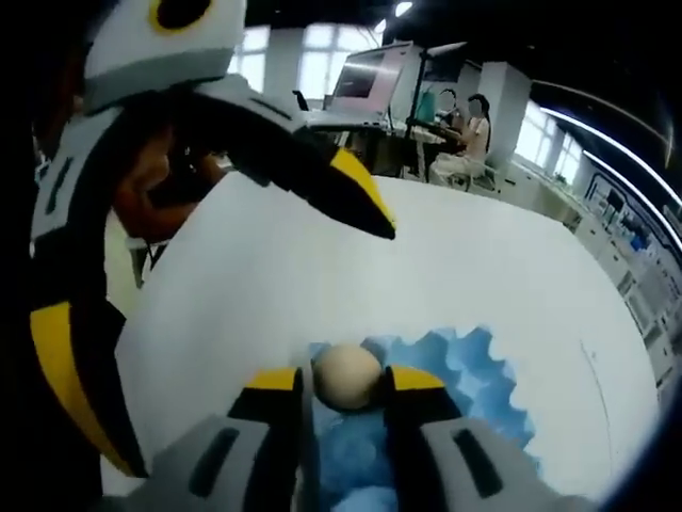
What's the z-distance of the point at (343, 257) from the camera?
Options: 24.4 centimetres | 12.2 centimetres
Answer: 24.4 centimetres
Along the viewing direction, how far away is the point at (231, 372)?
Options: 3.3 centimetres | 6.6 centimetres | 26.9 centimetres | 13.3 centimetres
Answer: 13.3 centimetres
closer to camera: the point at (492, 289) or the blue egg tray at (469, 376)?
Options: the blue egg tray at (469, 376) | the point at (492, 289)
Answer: the blue egg tray at (469, 376)
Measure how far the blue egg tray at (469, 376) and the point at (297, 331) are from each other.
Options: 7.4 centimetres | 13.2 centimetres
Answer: 13.2 centimetres
